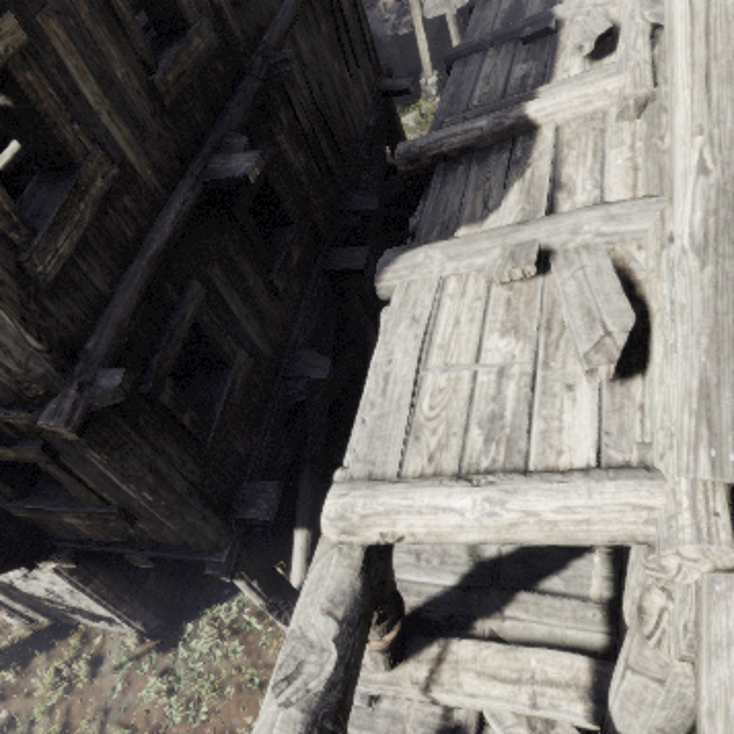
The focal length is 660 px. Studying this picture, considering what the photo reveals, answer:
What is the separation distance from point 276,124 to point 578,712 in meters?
7.09

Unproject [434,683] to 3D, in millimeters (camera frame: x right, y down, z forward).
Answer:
(607, 2749, 5943)

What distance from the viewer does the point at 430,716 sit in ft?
19.6

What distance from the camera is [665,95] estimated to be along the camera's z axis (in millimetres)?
5279

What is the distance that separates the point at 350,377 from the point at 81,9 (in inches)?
266

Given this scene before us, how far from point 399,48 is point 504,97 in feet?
54.3

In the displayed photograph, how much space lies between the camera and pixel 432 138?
21.8 feet

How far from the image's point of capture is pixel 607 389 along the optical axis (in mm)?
4051

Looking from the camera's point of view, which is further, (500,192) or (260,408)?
(260,408)

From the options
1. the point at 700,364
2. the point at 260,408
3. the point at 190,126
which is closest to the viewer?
the point at 700,364

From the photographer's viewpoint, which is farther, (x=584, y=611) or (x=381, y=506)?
(x=584, y=611)

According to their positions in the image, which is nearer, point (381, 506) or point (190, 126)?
point (381, 506)

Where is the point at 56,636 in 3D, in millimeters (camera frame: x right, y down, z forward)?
(-4705, 4058, 10472)

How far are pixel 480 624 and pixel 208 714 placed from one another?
15.4 feet

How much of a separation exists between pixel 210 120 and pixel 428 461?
4768mm

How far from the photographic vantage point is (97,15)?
5487 millimetres

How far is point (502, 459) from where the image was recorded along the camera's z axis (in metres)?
4.09

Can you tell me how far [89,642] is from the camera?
10226 millimetres

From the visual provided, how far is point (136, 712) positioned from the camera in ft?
30.7

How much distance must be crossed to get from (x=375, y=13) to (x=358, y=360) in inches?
621

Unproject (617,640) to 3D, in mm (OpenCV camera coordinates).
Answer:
(2107, 2264, 5597)

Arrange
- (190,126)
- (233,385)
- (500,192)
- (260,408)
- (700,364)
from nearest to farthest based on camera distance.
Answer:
1. (700,364)
2. (500,192)
3. (190,126)
4. (233,385)
5. (260,408)

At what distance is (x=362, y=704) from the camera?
6174 millimetres
